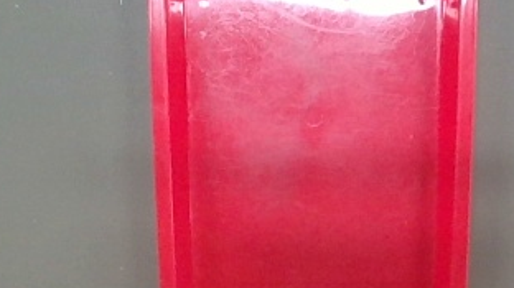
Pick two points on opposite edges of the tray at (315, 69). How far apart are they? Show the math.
Actual span ≈ 26.1 cm
Edges: (155, 145), (470, 145)
Apparent span = 470 - 155 = 315 px
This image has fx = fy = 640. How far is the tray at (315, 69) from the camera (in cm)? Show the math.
Distance from the camera = focal length · actual span / apparent span = 640 · 26.1 / 315 = 53.0 cm
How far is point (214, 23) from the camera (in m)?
0.543
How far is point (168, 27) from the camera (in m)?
0.520
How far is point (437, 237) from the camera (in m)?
0.566
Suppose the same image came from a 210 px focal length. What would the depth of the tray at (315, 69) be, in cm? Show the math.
Distance from the camera = focal length · actual span / apparent span = 210 · 26.1 / 315 = 17.4 cm
